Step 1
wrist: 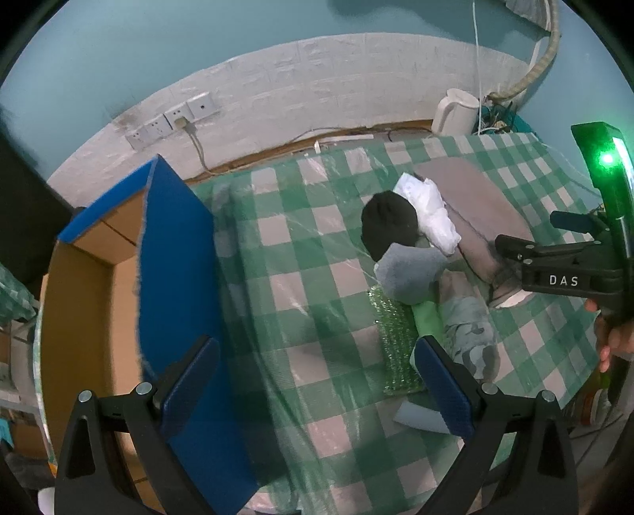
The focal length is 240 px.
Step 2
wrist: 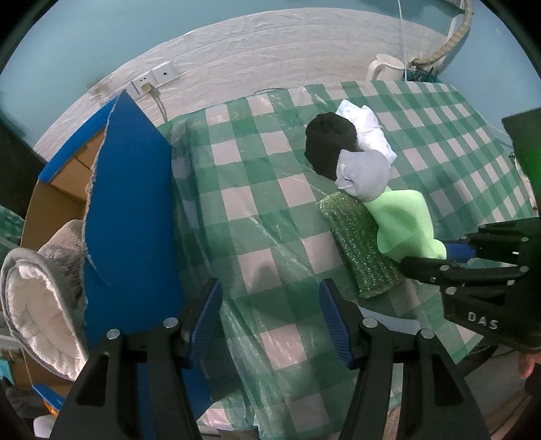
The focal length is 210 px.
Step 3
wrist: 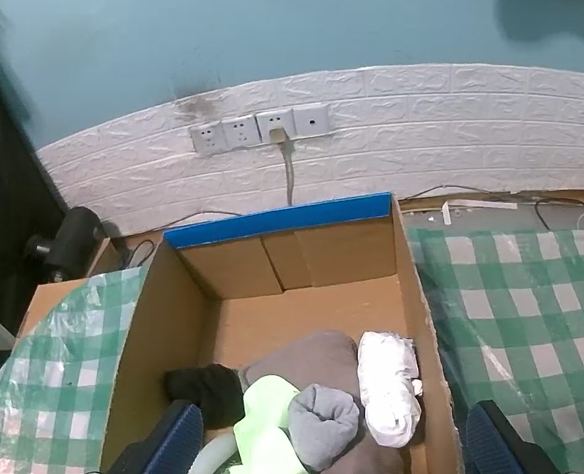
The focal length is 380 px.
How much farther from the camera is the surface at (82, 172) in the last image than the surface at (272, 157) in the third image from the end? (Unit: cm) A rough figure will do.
15cm
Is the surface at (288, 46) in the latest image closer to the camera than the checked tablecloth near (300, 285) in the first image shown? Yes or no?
no
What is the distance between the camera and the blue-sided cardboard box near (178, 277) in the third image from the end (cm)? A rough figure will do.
~17cm
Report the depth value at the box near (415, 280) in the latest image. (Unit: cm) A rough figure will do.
~25cm
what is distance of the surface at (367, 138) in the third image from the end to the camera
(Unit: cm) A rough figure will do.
~80cm
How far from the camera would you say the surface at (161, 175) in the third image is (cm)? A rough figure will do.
~98cm
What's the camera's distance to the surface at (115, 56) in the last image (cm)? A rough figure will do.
~74cm
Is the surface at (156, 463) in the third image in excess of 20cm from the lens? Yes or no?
no
